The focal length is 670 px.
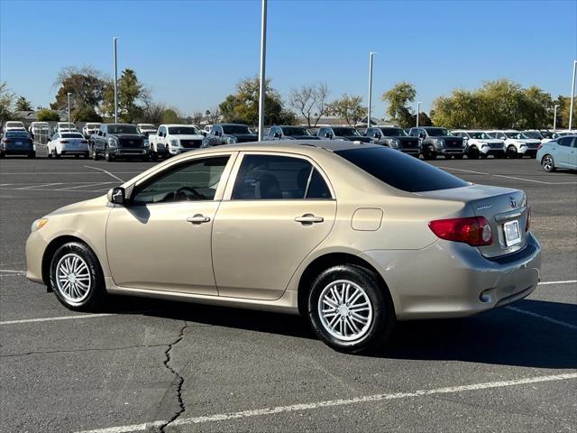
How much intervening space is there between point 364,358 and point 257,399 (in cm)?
111

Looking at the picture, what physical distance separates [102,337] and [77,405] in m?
1.47

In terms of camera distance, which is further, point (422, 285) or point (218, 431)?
point (422, 285)

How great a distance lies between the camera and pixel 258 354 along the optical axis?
5.15 m

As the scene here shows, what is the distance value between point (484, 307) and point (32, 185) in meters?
18.0

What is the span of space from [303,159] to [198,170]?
104cm

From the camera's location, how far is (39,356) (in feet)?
16.7

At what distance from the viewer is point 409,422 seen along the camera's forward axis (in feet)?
12.8

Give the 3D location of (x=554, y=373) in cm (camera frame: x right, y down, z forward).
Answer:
(190, 111, 475)

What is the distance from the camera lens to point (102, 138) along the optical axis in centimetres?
3647

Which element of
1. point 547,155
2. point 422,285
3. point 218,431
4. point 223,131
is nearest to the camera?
point 218,431

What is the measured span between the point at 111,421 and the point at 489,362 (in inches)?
109

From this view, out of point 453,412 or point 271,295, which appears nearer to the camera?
point 453,412

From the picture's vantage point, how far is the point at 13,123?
2367 inches

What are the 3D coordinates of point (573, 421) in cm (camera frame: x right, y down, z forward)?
(167, 120, 391)

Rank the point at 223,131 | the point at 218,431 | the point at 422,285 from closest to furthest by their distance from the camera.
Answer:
the point at 218,431
the point at 422,285
the point at 223,131

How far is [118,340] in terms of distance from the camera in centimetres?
552

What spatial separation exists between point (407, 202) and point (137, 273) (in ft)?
8.30

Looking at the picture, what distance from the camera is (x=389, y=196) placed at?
500 centimetres

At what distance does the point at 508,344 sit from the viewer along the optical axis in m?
5.42

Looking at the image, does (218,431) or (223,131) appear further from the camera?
(223,131)

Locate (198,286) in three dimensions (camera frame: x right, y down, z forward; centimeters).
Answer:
(-76, 59, 566)

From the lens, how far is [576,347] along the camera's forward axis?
17.5ft
